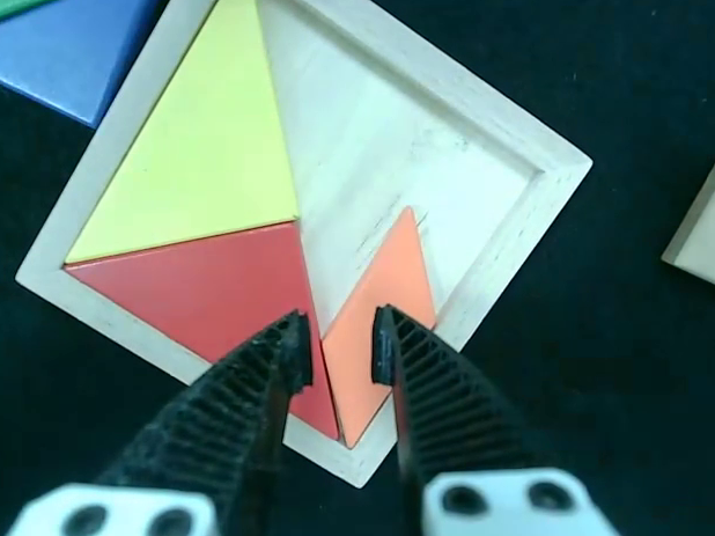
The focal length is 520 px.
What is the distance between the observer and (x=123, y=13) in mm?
144

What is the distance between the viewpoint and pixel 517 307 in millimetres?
171

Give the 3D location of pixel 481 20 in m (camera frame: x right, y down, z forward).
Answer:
(0.037, -0.073, 0.155)

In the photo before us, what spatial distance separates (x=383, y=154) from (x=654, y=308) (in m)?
0.101

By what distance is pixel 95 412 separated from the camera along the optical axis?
171 millimetres

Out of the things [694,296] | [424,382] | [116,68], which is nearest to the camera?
[424,382]

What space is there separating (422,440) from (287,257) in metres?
0.084

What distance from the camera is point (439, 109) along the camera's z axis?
158 mm

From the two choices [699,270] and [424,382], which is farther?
[699,270]

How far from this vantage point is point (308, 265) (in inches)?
6.48

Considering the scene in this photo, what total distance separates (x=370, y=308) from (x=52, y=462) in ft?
0.384

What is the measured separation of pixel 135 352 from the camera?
165 mm

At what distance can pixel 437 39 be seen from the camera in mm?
156

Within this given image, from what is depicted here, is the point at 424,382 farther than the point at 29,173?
No

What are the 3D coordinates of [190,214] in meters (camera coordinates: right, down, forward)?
(-0.050, -0.016, 0.157)

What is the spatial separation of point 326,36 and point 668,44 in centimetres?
10.3

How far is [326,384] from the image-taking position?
16.7 cm

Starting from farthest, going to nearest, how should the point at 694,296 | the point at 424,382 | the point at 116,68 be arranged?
the point at 694,296 > the point at 116,68 > the point at 424,382

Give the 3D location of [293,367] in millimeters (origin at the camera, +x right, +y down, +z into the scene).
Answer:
(-15, 23, 122)

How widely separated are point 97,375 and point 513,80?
6.27 inches

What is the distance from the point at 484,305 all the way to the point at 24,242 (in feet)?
0.474

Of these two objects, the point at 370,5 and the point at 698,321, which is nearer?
the point at 370,5

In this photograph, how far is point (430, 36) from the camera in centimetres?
15.5
